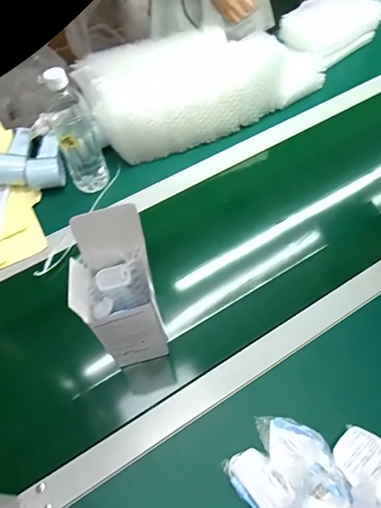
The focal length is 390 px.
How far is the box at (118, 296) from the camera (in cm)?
45.5
